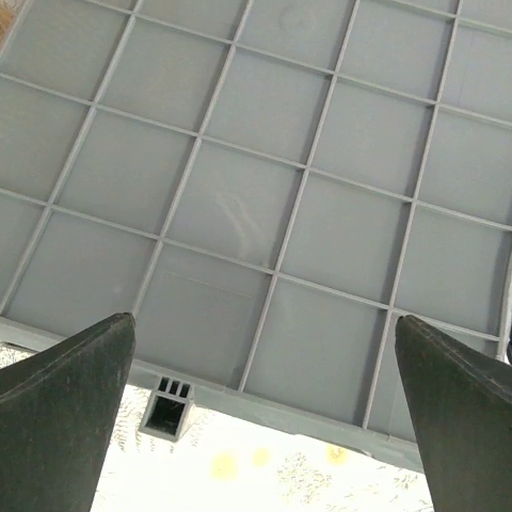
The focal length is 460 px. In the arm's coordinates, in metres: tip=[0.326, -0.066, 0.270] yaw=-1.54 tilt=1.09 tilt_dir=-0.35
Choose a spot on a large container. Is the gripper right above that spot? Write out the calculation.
Large container: pixel (237, 168)
Spot straight below the gripper: (194, 314)
Offset right in the picture ~ 0.019 m
Offset up in the picture ~ 0.065 m
Picture right, in the arm's axes = (cos(yaw), sin(yaw)) = (cos(-1.54), sin(-1.54)) = (0.031, -1.000)
Picture up, in the arm's axes = (-sin(yaw), cos(yaw)) = (1.000, 0.031)
Move = offset right * picture right + offset up * picture up = 0.019 * (0.031, -1.000) + 0.065 * (1.000, 0.031) = (0.066, -0.017) m
Goal = tip + move = (0.326, -0.066) + (0.066, -0.017) = (0.392, -0.083) m
Distance to move = sqrt(0.066**2 + (-0.017)**2) = 0.068 m
Lined up (within 0.02 m)? 0.068 >= 0.02, so no
